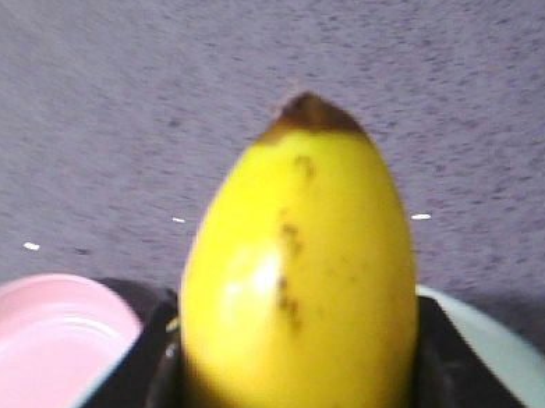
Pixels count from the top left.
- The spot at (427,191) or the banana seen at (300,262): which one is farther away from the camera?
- Between the banana seen at (300,262) and the spot at (427,191), the one that lies farther from the camera is the spot at (427,191).
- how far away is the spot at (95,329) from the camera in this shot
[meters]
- In this image, the depth of the spot at (95,329) is roughly 0.358 m.
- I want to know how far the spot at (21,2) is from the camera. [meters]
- The depth at the spot at (21,2) is 0.627 m.
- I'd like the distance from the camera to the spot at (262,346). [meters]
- From the lens, the spot at (262,346) is about 0.082 m away.
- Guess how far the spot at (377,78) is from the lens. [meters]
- The distance between the lens and the spot at (377,78) is 0.367 m.
